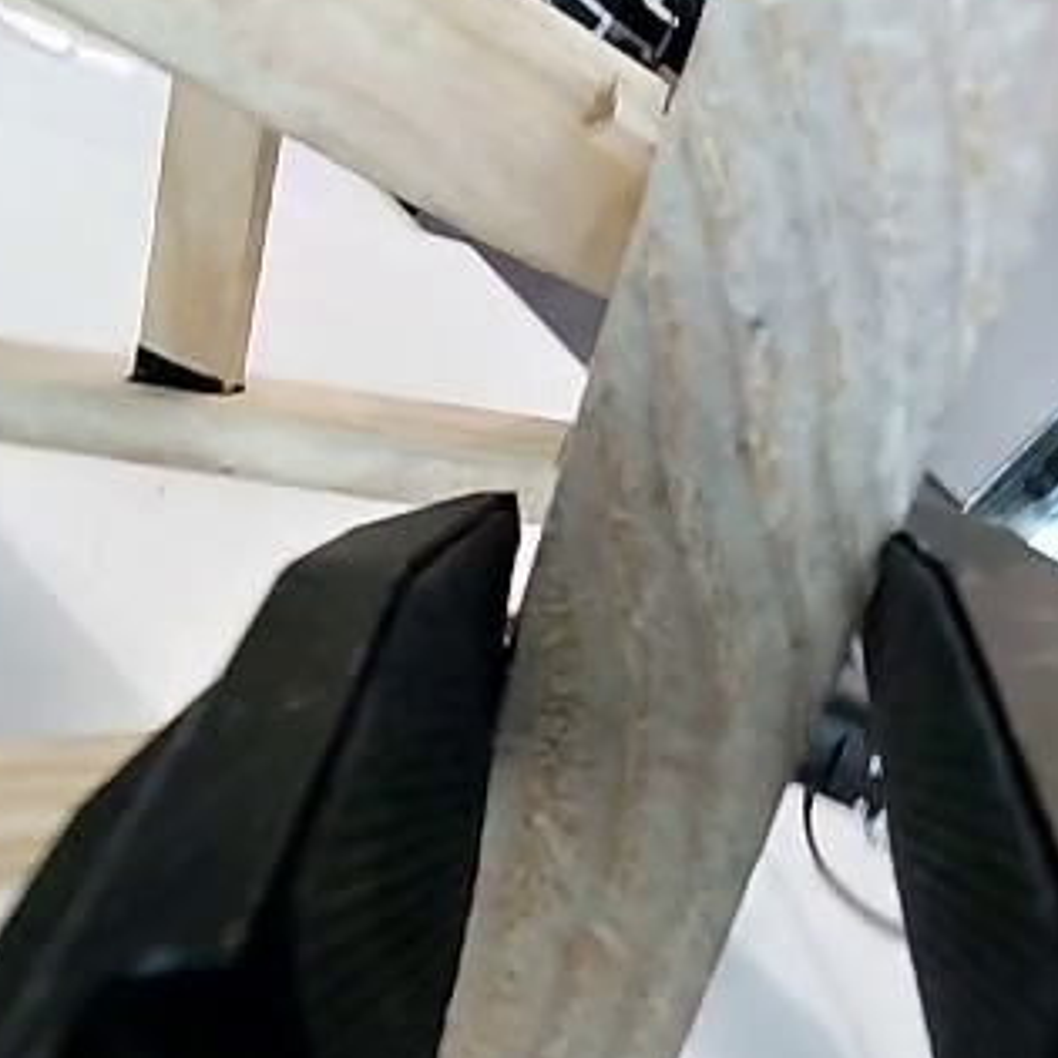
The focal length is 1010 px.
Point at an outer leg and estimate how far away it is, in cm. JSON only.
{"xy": [891, 95], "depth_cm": 8.0}
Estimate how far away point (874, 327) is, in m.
0.082
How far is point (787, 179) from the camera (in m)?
0.081
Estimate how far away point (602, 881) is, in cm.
9.2
